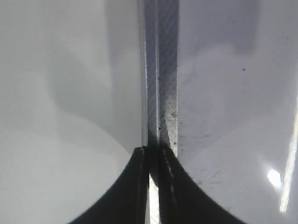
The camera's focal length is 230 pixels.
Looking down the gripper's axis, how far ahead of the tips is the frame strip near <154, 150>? about 8 mm
